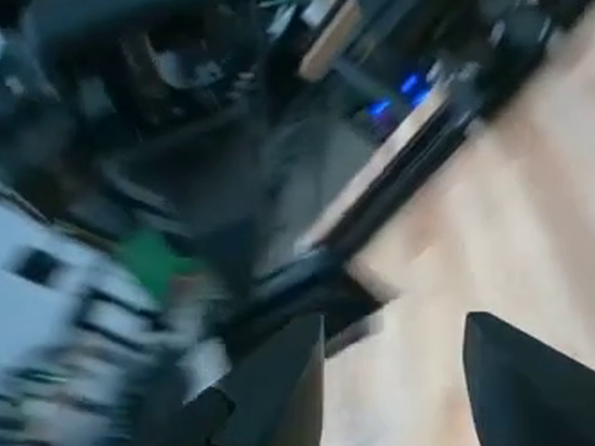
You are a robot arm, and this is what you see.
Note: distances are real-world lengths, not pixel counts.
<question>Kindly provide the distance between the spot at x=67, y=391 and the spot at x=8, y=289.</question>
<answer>My estimate is 76.1 cm.</answer>
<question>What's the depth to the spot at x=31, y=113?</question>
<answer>The camera is 25.0 cm from the spot at x=31, y=113.</answer>
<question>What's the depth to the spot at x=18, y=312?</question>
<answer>That's 378.7 cm.</answer>
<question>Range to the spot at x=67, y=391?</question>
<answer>Maybe 367.3 cm.</answer>
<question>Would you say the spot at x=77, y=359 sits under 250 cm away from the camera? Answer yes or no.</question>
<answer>No</answer>
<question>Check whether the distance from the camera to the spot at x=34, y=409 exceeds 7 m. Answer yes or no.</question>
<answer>No</answer>
